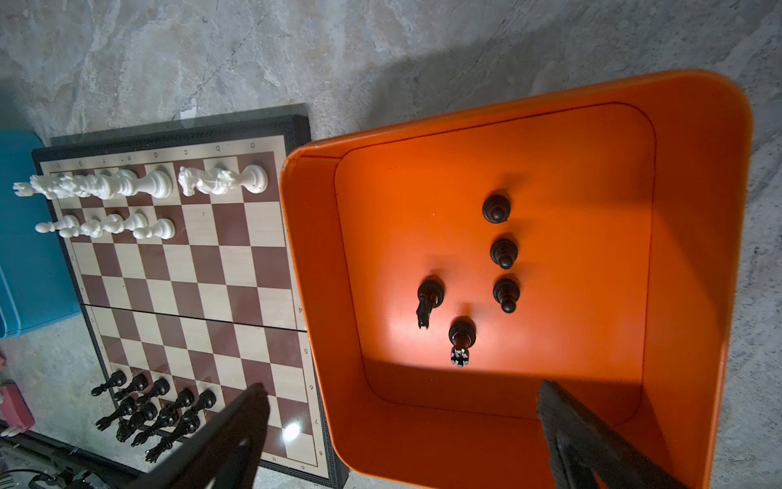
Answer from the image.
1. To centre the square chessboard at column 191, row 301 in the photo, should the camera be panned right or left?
Left
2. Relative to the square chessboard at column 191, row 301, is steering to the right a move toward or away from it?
Away from
